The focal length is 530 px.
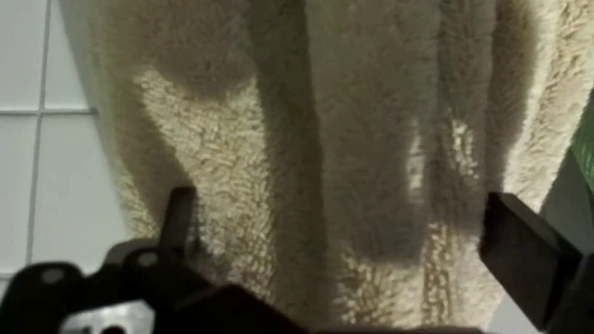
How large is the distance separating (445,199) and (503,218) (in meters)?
0.02

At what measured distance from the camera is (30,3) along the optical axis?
234mm

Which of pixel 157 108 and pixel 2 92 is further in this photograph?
pixel 2 92

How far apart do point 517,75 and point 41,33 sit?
0.20m

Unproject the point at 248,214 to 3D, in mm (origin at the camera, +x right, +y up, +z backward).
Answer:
(-16, -15, -171)

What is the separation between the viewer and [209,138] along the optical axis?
167 mm

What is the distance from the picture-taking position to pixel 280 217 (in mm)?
170

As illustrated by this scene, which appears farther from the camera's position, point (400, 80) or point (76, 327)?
point (400, 80)

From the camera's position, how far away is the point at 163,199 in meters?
0.17

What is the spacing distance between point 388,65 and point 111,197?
141 mm

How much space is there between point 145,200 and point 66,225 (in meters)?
0.07

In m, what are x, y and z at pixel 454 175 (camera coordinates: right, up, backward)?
(0.045, -0.002, -0.158)

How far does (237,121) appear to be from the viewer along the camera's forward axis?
0.17 m

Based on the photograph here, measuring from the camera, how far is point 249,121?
0.544 ft

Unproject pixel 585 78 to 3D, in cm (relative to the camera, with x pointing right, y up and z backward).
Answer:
(8.9, 2.8, -17.4)

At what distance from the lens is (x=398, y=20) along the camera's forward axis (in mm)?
139

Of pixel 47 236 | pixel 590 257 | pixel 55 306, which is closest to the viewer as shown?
pixel 55 306

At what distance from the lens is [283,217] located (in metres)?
0.17

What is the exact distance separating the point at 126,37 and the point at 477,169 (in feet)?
0.37

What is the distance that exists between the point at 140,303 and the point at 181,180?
7.0cm

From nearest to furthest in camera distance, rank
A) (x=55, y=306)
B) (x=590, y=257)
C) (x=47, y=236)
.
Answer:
(x=55, y=306) → (x=590, y=257) → (x=47, y=236)

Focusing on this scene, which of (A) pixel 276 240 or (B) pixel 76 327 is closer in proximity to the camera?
(B) pixel 76 327

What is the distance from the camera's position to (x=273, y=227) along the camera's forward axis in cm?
17.1
